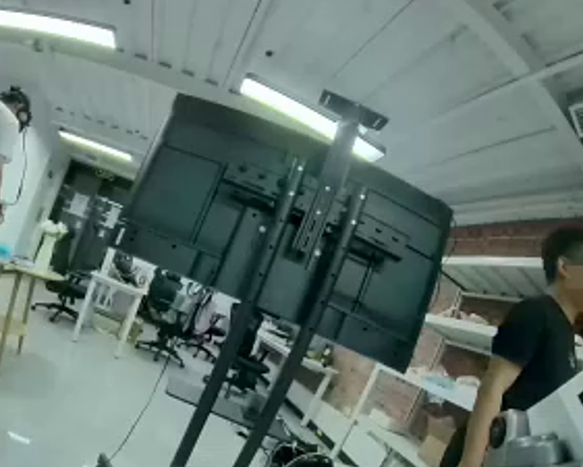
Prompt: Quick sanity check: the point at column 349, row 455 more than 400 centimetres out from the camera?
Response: nope

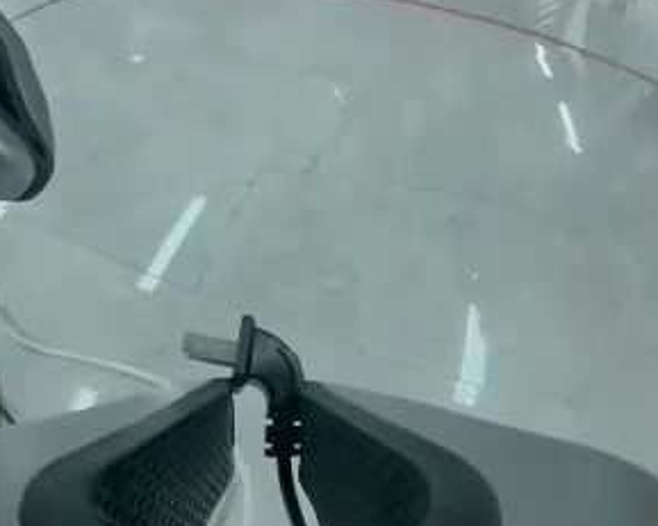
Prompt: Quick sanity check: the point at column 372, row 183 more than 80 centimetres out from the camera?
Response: nope

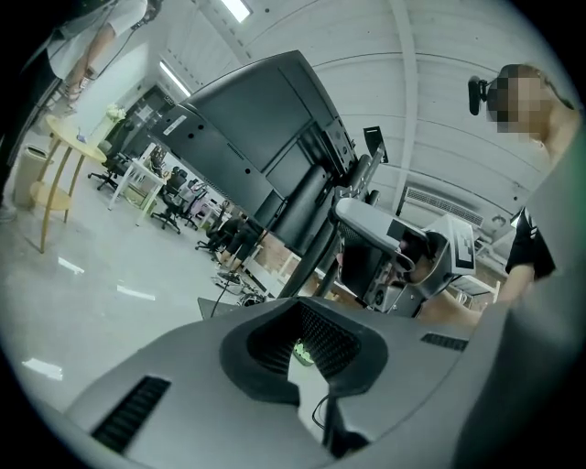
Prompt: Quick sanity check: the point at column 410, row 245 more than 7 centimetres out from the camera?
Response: yep

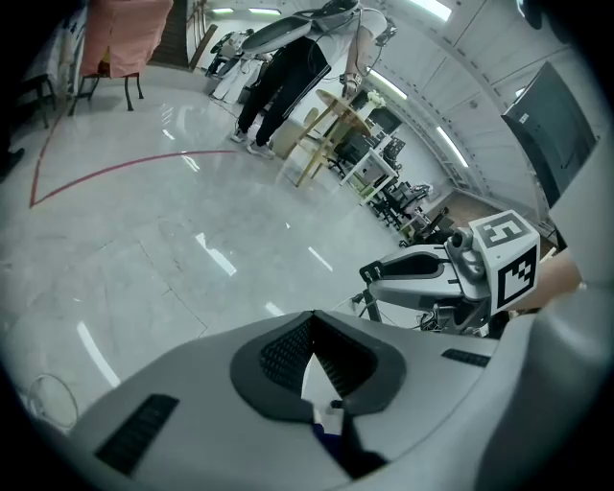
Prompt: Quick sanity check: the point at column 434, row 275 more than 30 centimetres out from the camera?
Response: nope

